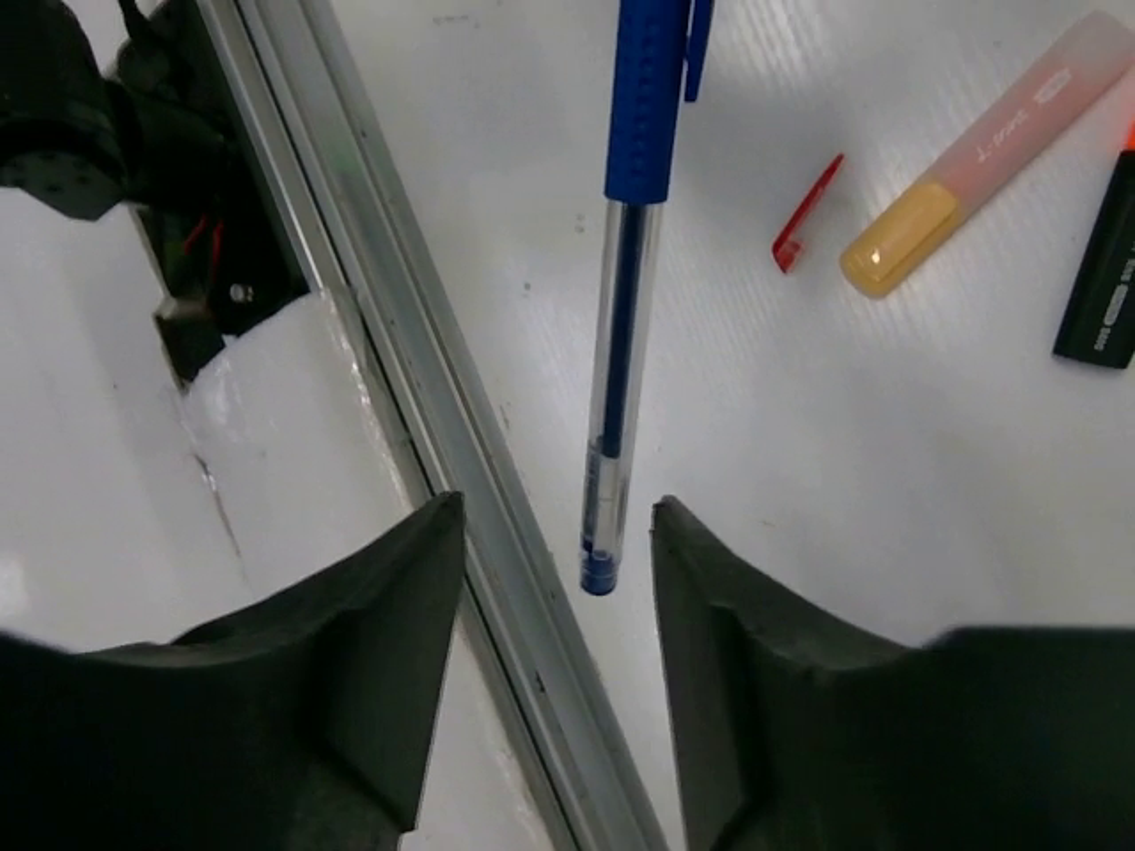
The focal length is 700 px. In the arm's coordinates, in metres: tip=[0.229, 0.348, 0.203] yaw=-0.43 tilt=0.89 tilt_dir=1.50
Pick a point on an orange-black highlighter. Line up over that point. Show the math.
Orange-black highlighter: at (1096, 328)
Going straight down, the gripper lands at: (730, 443)
Gap right in the image ≈ 0.133 m
Gap up in the image ≈ 0.048 m
Image right, in the arm's axes = (cos(yaw), sin(yaw)) = (cos(-0.43), sin(-0.43)) = (0.909, -0.417)
Image up, in the arm's axes = (-sin(yaw), cos(yaw)) = (0.417, 0.909)
Move = gap right × image right + gap up × image up = 0.133 × (0.909, -0.417) + 0.048 × (0.417, 0.909) = (0.141, -0.012) m
New position = tip + move = (0.229, 0.348) + (0.141, -0.012) = (0.370, 0.336) m
Distance to move = √(0.141² + (-0.012)²) = 0.142 m
Lined up already (within 0.02 m)? 0.142 ≥ 0.02, so no
